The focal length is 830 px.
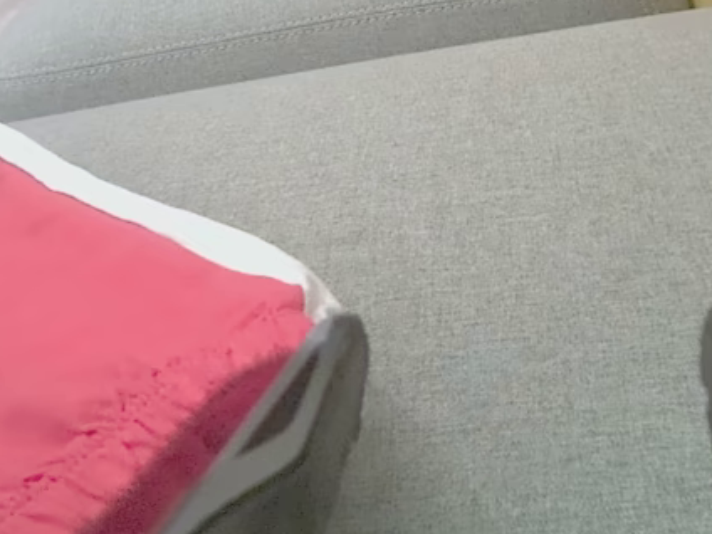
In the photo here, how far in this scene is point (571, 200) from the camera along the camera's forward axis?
0.900 feet

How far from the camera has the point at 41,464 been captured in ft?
0.567

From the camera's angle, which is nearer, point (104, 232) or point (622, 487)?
point (622, 487)

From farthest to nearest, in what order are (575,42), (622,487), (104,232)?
(575,42)
(104,232)
(622,487)

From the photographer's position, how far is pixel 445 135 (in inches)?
13.17

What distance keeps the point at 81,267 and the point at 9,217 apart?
6.5cm

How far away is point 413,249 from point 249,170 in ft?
0.340

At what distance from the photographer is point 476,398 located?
22.2 cm

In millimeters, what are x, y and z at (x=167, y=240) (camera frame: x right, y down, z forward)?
(-59, -8, 281)

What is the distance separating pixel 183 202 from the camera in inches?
13.52

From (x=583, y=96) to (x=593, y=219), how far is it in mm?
91

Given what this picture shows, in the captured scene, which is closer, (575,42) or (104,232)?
(104,232)

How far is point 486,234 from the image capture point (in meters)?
0.272

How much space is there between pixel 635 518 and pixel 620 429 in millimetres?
25

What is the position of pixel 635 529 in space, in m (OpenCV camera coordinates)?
(0.063, 0.061, 0.181)

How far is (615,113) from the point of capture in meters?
0.315

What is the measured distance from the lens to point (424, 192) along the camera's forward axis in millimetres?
301

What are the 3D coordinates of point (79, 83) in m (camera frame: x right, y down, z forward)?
(-0.198, -0.135, 0.658)

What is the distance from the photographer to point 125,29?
25.89 inches

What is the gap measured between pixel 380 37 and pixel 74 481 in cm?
48.4

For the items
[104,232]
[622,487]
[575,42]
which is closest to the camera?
[622,487]

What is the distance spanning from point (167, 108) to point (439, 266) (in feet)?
0.758
